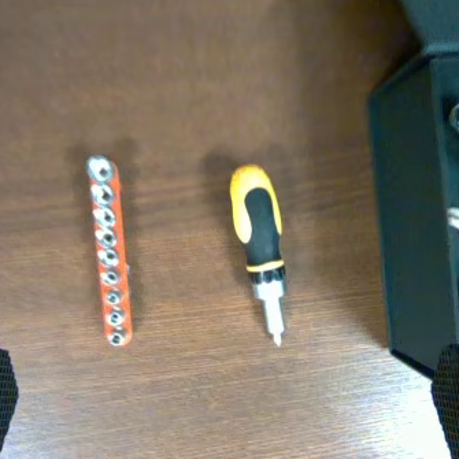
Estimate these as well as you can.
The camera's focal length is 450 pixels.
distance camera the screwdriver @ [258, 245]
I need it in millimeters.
280
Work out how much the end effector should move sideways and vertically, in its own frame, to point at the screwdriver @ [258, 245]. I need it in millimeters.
right 20, then down 69
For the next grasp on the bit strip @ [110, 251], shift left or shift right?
left
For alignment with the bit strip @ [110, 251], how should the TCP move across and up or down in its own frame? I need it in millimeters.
left 74, then down 74
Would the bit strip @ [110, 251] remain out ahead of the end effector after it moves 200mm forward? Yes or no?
No
